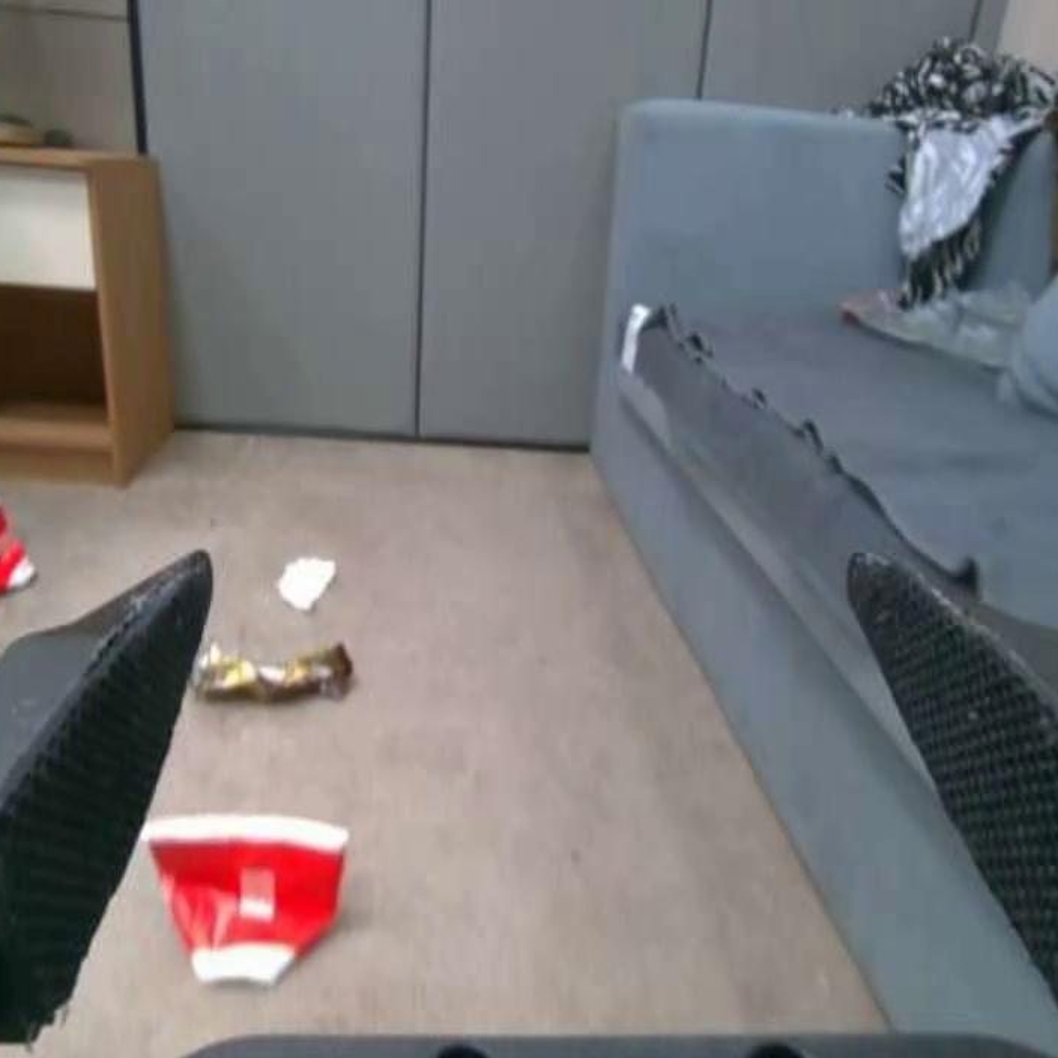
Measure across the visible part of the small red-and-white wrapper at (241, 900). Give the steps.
True span ≈ 13.3 cm
Edge pixels: (166, 900), (337, 900)
Span in the image = 337 - 166 = 171 px
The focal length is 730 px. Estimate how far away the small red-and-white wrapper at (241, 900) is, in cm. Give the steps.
Depth = focal length * true span / span in the image = 730 * 13.3 / 171 = 56.8 cm
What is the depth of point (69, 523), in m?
1.18
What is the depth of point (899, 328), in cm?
122.0
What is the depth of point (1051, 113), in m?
1.17
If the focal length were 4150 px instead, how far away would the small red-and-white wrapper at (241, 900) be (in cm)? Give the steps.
Depth = focal length * true span / span in the image = 4150 * 13.3 / 171 = 322.8 cm
